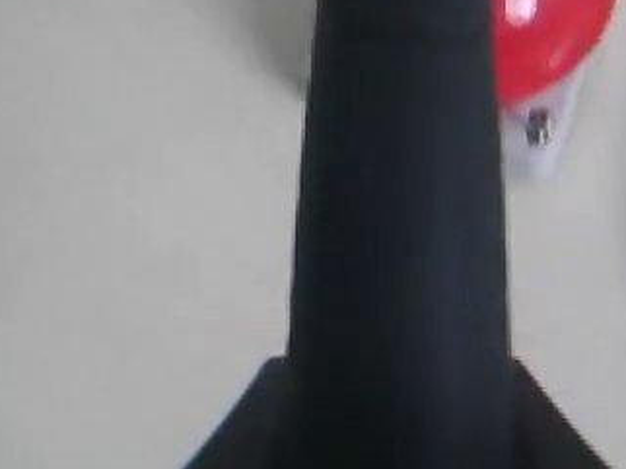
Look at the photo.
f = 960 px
Checking: how far is the spot at (481, 115) from my camera right now? Answer in cm. Number only.
9.3

what depth is the spot at (535, 444) at
Answer in cm. Number only.
8.8

Camera distance of the spot at (105, 10)? Answer in cm. Number only.
35.1

Let me check the distance from the spot at (535, 444) to the spot at (137, 176). Answer in cm. Number only.
25.7

Which is at less depth: the spot at (137, 176) or the spot at (356, 148)?
spot at (356, 148)

